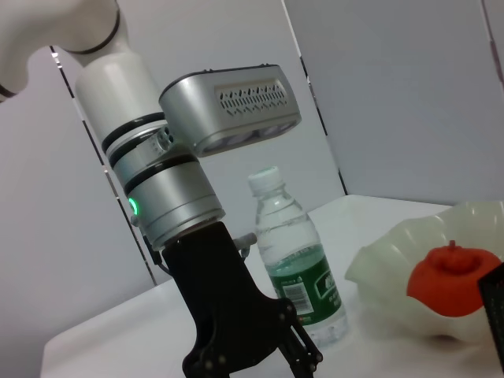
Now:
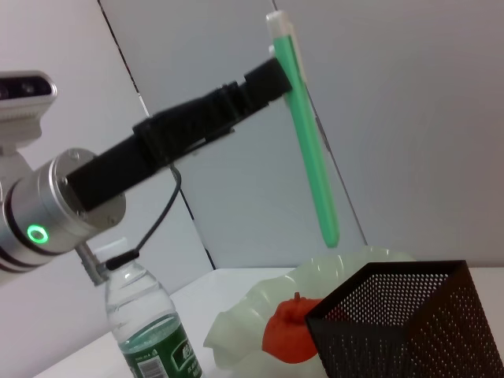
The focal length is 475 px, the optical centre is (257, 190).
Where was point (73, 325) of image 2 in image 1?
hidden
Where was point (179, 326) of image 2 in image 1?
[323, 257]
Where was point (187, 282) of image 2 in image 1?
[319, 204]
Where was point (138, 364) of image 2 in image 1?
[284, 287]
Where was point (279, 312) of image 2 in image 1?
[431, 258]
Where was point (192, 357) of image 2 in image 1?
[333, 287]
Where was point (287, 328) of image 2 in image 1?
[438, 277]
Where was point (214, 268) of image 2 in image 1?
[346, 193]
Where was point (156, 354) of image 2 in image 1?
[300, 281]
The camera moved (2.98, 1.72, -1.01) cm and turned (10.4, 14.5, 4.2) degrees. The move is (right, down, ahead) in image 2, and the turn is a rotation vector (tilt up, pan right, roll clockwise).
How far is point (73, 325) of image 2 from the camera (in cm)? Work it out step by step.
Match in image 1: hidden, so can't triangulate
Estimated depth ~ 82.0 cm
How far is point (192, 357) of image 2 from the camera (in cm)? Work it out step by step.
Match in image 1: (333, 287)
Lens distortion: small
Without the rotation = (333, 287) rotated by (-10.4, -14.5, -4.2) degrees = (223, 378)
Shift in x = 223 - 192 = 31 px
Pixels from centre = 223 - 257 = -34 px
Depth = (focal length * move right - pixels from centre * move ahead) / shift = (475 * 2.98 - (-34) * (-1.01)) / 31 = (1415.5 - 34.34) / 31 = 1381.16 / 31 = 44.6 cm
